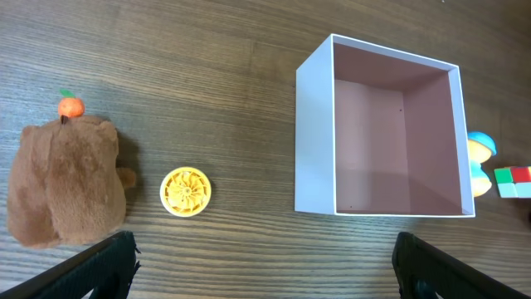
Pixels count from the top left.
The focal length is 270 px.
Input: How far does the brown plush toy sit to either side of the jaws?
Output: It's 5.7 inches left.
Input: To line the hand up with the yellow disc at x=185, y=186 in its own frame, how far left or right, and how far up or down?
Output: Move the gripper 3.2 inches left and 3.2 inches down.
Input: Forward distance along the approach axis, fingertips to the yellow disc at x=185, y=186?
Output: About 6.3 inches along the axis.
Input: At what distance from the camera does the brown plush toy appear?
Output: Depth: 7.8 inches.
